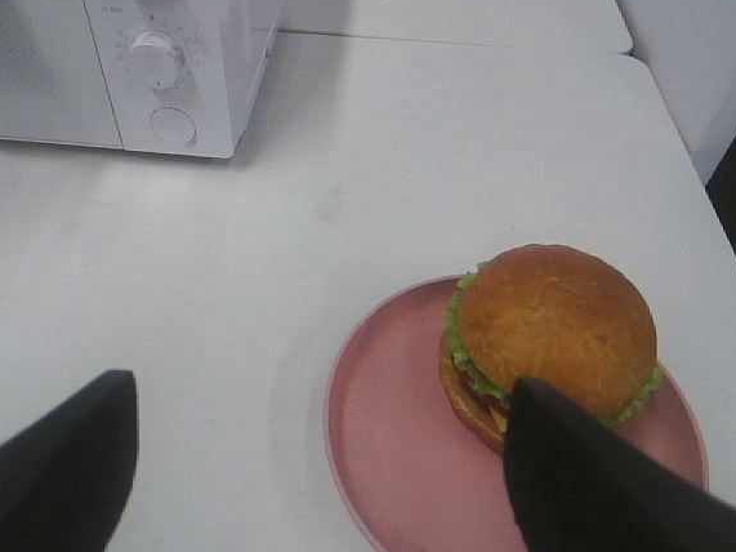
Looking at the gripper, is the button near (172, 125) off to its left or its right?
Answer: Left
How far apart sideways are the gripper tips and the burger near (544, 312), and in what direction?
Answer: Right by 4.4 inches
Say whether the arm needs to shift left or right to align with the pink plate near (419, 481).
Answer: Right
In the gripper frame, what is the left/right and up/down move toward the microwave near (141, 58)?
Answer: Left by 4.9 inches, up by 1.4 inches
